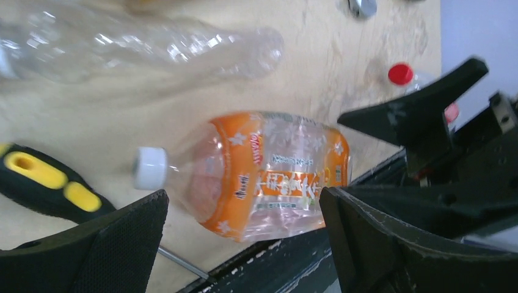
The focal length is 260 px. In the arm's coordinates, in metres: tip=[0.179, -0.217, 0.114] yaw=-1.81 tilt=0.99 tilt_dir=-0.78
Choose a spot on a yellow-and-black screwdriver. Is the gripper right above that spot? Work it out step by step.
Yellow-and-black screwdriver: pixel (40, 183)
Spot straight below the gripper: (208, 179)
Gap right in the image ≈ -0.093 m
Gap up in the image ≈ 0.003 m
Image right, in the arm's axes = (cos(yaw), sin(yaw)) = (cos(-1.81), sin(-1.81)) = (-0.237, -0.972)
Image up, in the arm's axes = (-sin(yaw), cos(yaw)) = (0.972, -0.237)
Move = gap right × image right + gap up × image up = -0.093 × (-0.237, -0.972) + 0.003 × (0.972, -0.237) = (0.025, 0.090) m
Goal = tip + move = (0.179, -0.217) + (0.025, 0.090) = (0.204, -0.127) m
Distance to move = √(0.025² + 0.090²) = 0.093 m
Lined up (within 0.02 m)? 0.093 ≥ 0.02, so no
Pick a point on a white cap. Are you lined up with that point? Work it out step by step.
White cap: pixel (149, 167)
Spot straight below the gripper: (208, 179)
Gap right in the image ≈ -0.036 m
Gap up in the image ≈ 0.010 m
Image right, in the arm's axes = (cos(yaw), sin(yaw)) = (cos(-1.81), sin(-1.81)) = (-0.237, -0.972)
Image up, in the arm's axes = (-sin(yaw), cos(yaw)) = (0.972, -0.237)
Move = gap right × image right + gap up × image up = -0.036 × (-0.237, -0.972) + 0.010 × (0.972, -0.237) = (0.018, 0.033) m
Goal = tip + move = (0.179, -0.217) + (0.018, 0.033) = (0.197, -0.184) m
Distance to move = √(0.018² + 0.033²) = 0.038 m
Lined up (within 0.02 m)? 0.038 ≥ 0.02, so no
